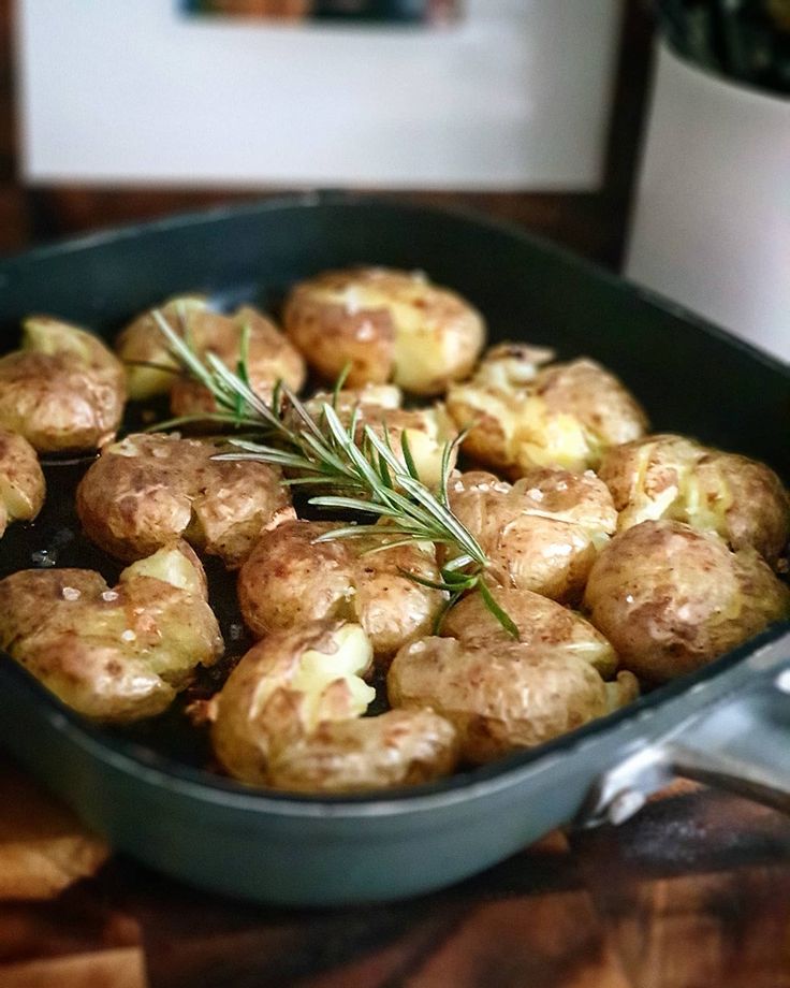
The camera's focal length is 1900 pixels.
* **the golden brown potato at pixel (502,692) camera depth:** 42.5 cm
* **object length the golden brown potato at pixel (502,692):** 5.6 cm
